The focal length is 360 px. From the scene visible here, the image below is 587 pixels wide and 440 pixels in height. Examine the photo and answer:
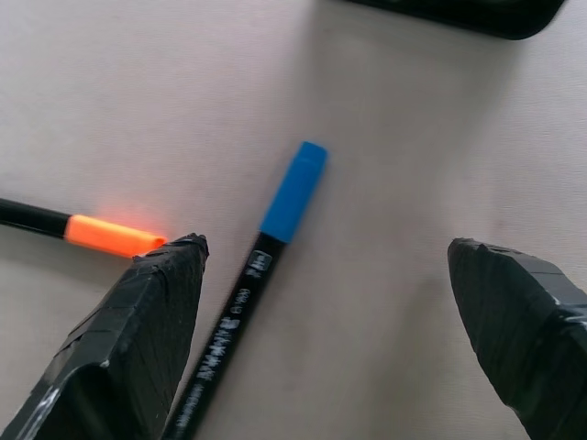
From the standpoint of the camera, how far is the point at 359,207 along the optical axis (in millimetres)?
111

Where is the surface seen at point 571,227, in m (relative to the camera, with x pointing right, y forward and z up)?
(0.081, 0.103, -0.002)

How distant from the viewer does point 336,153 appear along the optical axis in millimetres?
114

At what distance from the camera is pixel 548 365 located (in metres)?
0.061

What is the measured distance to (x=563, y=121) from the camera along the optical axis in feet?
0.350

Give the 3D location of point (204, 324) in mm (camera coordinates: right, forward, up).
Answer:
(-26, 112, -32)

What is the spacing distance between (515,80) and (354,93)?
0.160 feet

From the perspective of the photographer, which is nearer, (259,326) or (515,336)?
(515,336)

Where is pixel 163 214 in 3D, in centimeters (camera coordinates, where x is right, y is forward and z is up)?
(-4.1, 11.9, 0.2)

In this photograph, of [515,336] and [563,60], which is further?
[563,60]

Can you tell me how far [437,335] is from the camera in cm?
9.9

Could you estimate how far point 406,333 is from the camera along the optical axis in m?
0.102

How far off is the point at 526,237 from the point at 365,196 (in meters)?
0.047

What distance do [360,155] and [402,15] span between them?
4.8 cm

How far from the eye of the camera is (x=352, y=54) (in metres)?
0.118

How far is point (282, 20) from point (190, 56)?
35 mm

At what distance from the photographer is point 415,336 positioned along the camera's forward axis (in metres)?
0.101

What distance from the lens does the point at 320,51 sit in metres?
0.119

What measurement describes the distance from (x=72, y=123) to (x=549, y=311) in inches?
5.87

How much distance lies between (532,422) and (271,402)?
0.219 feet

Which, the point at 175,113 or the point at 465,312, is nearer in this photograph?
the point at 465,312
